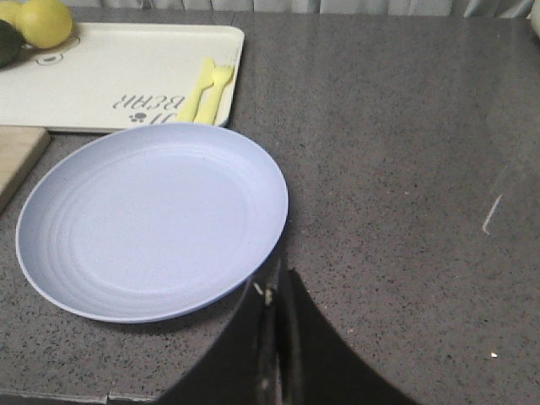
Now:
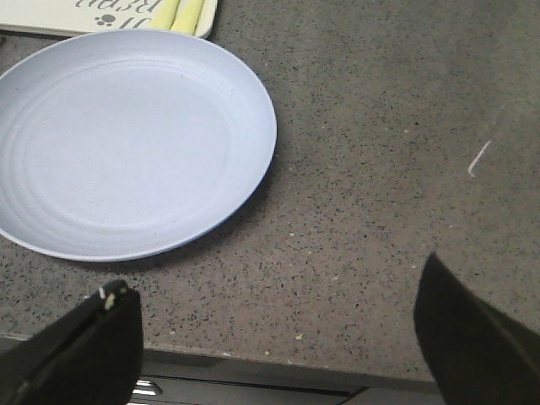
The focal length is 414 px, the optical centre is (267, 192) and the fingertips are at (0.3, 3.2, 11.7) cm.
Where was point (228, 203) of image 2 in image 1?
[247, 266]
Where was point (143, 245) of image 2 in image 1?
[174, 307]
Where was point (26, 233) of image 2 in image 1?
[71, 300]
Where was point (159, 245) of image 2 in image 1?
[188, 305]
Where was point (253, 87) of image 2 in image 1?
[266, 163]
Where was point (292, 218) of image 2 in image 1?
[307, 276]
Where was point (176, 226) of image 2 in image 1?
[203, 288]
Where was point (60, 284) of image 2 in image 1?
[100, 347]
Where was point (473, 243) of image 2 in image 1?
[480, 291]
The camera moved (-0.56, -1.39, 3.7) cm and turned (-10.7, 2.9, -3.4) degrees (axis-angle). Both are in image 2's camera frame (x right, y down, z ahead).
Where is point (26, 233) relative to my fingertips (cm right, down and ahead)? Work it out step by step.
In image 1: (71, 300)
Lens distortion: small
Corrected for the turn = (71, 300) rotated by (10.7, -2.9, 3.4) degrees = (47, 210)
Shift in y = 210 - 233 = -23 px
Pixels from centre = 210 - 192 = 18 px
Depth = (focal length * move down - pixels from centre * move ahead) / shift = (414 * (-1.39) - 18 * 3.7) / (-23) = (-575.46 - 66.6) / (-23) = -642.06 / (-23) = 27.9 cm
Right of the camera: about -16.0 cm
Down from the camera: about 2.7 cm
From the fingertips = (right, down, depth) - fingertips = (-16.0, 2.7, 27.9) - (0.3, 3.2, 11.7) = (-16.3, -0.5, 16.2) cm
Is that point where the fingertips would close? no
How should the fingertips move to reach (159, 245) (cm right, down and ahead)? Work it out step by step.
In image 1: (188, 305)
Lens distortion: small
Corrected for the turn = (188, 305) rotated by (10.7, -2.9, 3.4) degrees = (165, 221)
Shift in y = 221 - 245 = -24 px
Pixels from centre = 221 - 192 = 29 px
Depth = (focal length * move down - pixels from centre * move ahead) / shift = (414 * (-1.39) - 29 * 3.7) / (-24) = (-575.46 - 107.3) / (-24) = -682.76 / (-24) = 28.4 cm
Right of the camera = (x - centre x) * depth / focal length = (159 - 267) * 28.4 / 414 = -7.4 cm
Down from the camera = (y - centre y) * depth / focal length = (245 - 192) * 28.4 / 414 = 3.6 cm
From the fingertips = (right, down, depth) - fingertips = (-7.4, 3.6, 28.4) - (0.3, 3.2, 11.7) = (-7.7, 0.4, 16.7) cm
Is that point where the fingertips would close? no
